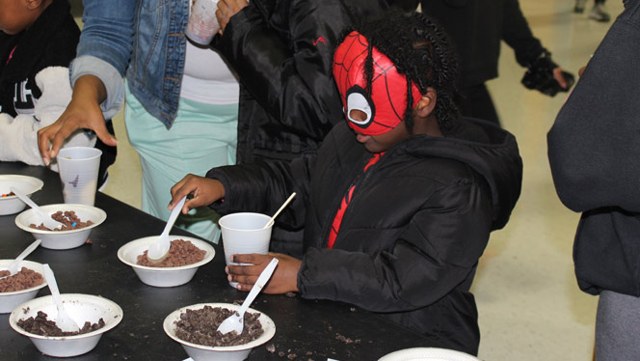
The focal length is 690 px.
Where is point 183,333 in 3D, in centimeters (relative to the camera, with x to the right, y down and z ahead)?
(-22, 24, 109)

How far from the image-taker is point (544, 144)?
16.6ft

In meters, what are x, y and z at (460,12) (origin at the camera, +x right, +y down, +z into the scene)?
(0.57, -0.68, 2.79)

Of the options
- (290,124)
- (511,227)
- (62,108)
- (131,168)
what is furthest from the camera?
(131,168)

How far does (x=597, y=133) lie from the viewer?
3.58 ft

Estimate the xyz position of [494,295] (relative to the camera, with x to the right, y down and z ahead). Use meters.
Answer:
(0.78, 0.52, 3.09)

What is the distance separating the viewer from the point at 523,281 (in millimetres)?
3225

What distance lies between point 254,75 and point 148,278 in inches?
27.0

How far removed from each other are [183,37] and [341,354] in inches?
47.6

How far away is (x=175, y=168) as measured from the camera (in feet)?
7.13

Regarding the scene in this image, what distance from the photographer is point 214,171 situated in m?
1.67

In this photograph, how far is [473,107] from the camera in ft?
9.62

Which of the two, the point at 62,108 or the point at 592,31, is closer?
the point at 62,108

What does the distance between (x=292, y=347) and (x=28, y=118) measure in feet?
4.58

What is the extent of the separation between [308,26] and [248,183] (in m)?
0.43

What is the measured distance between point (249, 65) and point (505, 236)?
89.8 inches

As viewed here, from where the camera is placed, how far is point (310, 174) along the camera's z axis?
5.88ft

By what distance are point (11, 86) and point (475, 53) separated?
1.76 meters

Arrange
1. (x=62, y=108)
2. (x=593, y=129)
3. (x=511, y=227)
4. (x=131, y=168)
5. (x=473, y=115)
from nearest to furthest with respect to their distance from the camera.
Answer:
(x=593, y=129), (x=62, y=108), (x=473, y=115), (x=511, y=227), (x=131, y=168)

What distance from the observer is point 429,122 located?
5.11 ft

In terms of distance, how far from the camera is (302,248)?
189cm

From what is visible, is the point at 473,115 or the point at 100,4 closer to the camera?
the point at 100,4

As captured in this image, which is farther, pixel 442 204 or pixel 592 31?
pixel 592 31
